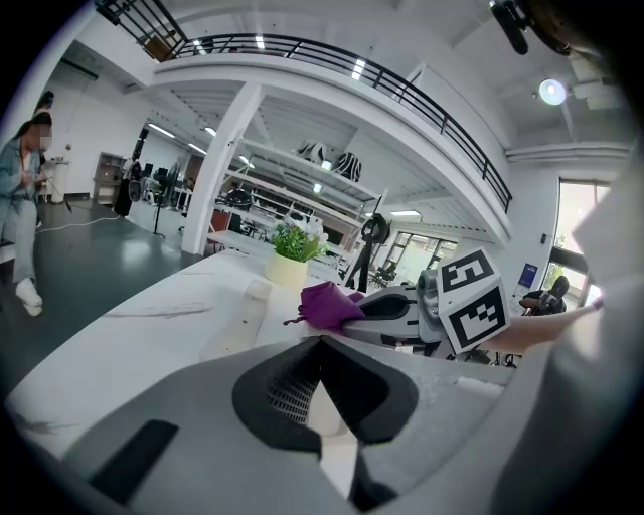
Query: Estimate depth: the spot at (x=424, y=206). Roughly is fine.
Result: about 3.2 metres
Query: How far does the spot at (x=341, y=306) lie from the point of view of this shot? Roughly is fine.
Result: about 0.2 metres
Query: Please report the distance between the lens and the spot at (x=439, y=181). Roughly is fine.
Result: about 1.7 metres
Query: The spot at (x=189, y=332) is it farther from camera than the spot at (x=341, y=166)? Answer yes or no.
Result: no
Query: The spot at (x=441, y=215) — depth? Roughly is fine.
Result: about 3.1 metres
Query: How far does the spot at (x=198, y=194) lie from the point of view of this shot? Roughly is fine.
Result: about 1.4 metres
